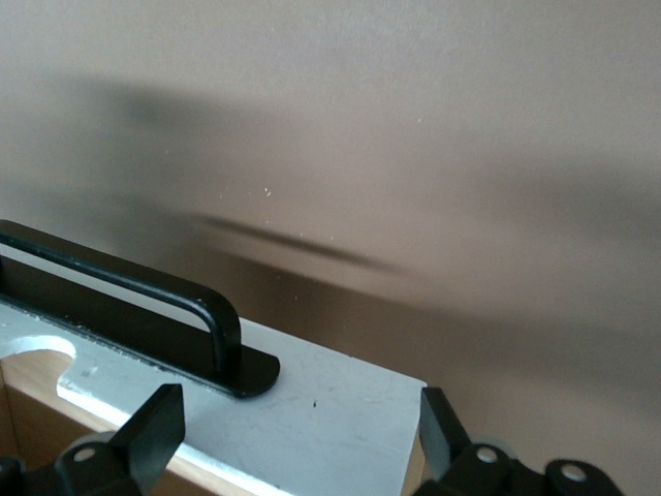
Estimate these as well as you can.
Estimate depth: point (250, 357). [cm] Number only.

18.1

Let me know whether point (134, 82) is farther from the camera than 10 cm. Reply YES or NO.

YES

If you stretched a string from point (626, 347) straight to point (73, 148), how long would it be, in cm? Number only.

47.4

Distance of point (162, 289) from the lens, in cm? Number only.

16.2

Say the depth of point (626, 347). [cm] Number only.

25.7

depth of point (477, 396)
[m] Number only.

0.306

